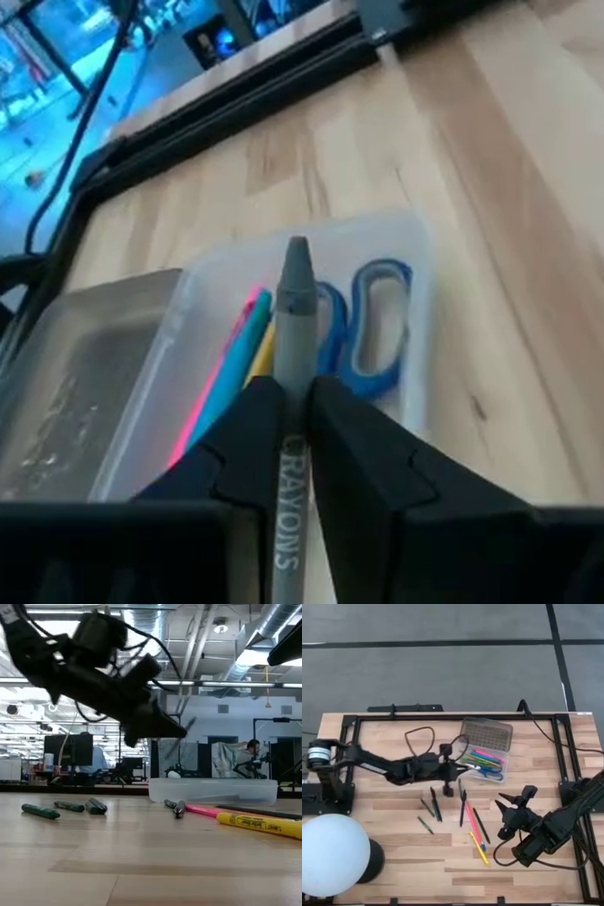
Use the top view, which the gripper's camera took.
Centering the claw on the grey crayon at (x=295, y=303) means moving it 0.2 centimeters to the left and 2.3 centimeters up.
The grey crayon at (x=295, y=303) lies at roughly 9.8 centimeters from the camera.
